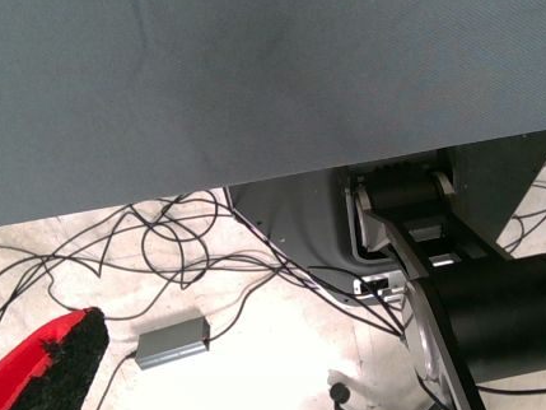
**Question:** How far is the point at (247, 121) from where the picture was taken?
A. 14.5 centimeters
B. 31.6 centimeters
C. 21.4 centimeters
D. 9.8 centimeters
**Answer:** C

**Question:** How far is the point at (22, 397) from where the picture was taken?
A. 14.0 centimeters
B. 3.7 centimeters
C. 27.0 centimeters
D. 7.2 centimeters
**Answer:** D

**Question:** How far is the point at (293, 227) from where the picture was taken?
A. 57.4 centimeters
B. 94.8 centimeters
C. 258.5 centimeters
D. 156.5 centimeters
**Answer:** B

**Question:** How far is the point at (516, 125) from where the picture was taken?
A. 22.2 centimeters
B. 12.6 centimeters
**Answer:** A

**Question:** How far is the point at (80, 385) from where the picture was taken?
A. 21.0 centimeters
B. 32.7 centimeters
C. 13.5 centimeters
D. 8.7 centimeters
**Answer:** D

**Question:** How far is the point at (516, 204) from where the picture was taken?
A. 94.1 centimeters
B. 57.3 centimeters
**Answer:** A

